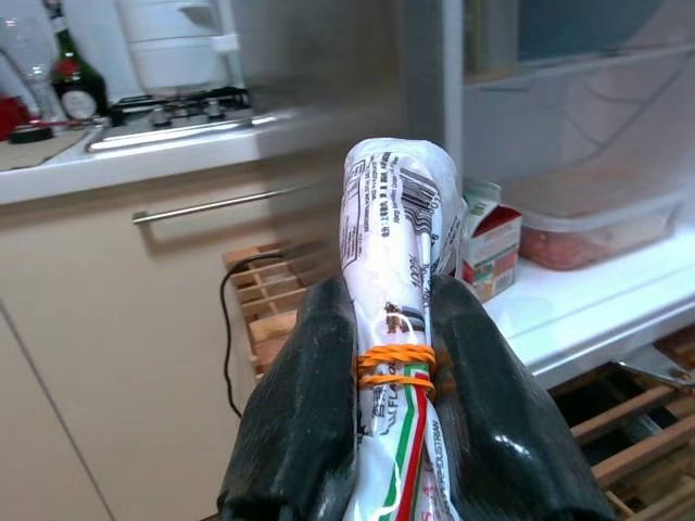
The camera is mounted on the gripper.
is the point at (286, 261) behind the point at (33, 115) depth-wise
no
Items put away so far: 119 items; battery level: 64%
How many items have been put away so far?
119 items
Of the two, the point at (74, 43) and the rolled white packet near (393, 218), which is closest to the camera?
the rolled white packet near (393, 218)
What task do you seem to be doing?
I seem to be moving a rolled-up packet into or out of an open fridge.
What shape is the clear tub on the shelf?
It is roughly rectangular with rounded corners.
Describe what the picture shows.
In a kitchen, black gripper fingers hold a rolled white packet tied with an orange band, with an open fridge on the right and a counter with a stove on the left.
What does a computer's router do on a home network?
A router passes data between the devices on the home network and the internet.
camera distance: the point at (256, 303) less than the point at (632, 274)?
no
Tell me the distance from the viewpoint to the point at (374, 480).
6.3 centimeters
